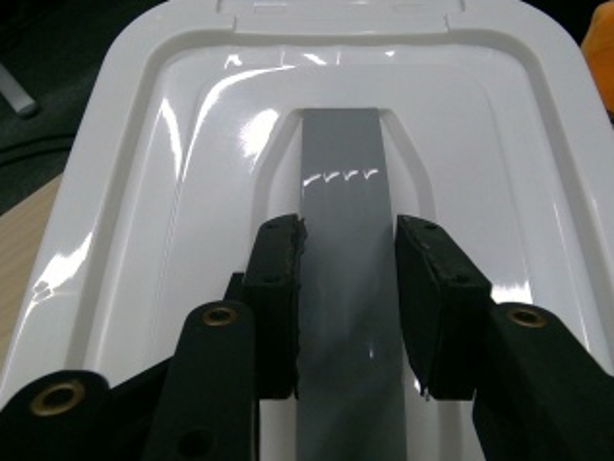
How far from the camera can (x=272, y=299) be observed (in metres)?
0.079

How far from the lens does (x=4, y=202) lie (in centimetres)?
127.6

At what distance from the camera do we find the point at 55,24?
180.6 centimetres

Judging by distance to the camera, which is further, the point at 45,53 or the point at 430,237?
the point at 45,53

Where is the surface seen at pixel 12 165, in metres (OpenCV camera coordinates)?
(-0.949, -0.209, 1.356)

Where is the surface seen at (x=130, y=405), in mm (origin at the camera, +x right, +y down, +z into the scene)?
(-27, 27, 66)

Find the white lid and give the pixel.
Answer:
(142, 192)

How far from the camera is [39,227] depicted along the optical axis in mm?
389

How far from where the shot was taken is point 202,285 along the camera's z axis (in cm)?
14.7

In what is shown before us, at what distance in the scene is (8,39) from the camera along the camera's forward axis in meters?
1.763

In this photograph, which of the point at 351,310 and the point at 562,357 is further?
the point at 351,310

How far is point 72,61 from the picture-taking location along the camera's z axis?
64.87 inches

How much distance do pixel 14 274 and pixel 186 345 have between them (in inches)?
14.92

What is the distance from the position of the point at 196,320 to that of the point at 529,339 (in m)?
0.055

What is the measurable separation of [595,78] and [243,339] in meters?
0.397

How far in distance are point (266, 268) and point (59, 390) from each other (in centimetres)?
4.0

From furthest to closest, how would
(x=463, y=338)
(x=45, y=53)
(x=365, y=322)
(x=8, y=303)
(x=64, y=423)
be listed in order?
(x=45, y=53) > (x=8, y=303) > (x=365, y=322) > (x=463, y=338) > (x=64, y=423)

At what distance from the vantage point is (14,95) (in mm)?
1498
